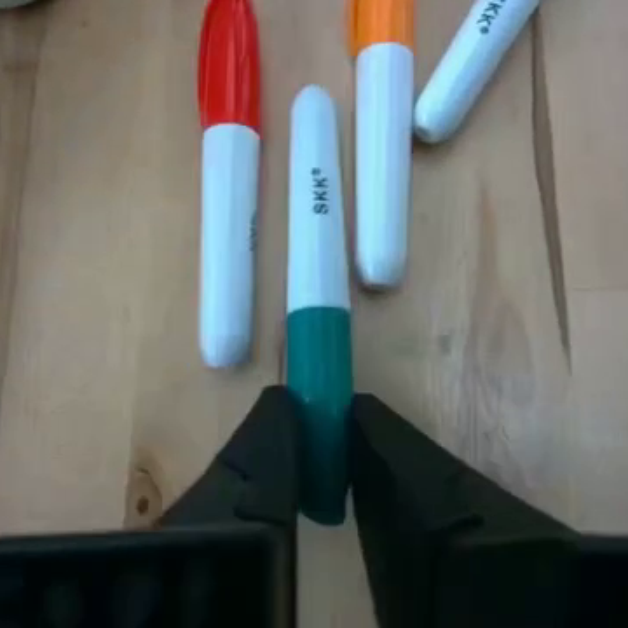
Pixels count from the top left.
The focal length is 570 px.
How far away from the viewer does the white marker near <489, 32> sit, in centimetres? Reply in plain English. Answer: The white marker near <489, 32> is at a depth of 10.8 centimetres.
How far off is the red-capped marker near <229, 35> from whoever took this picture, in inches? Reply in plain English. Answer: Along the camera's viewing axis, the red-capped marker near <229, 35> is 4.6 inches out.
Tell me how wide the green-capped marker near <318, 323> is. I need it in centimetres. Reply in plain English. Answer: The span of the green-capped marker near <318, 323> from edge to edge is 1.1 centimetres.
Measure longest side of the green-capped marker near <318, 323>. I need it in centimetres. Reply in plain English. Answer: Tip to tip, the green-capped marker near <318, 323> measures about 8.3 centimetres.
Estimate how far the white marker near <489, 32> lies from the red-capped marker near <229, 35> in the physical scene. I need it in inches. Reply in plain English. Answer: The distance separating the red-capped marker near <229, 35> and the white marker near <489, 32> is roughly 2.0 inches.
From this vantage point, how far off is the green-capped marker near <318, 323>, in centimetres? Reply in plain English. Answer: From where the picture was taken, the green-capped marker near <318, 323> is about 10.0 centimetres away.
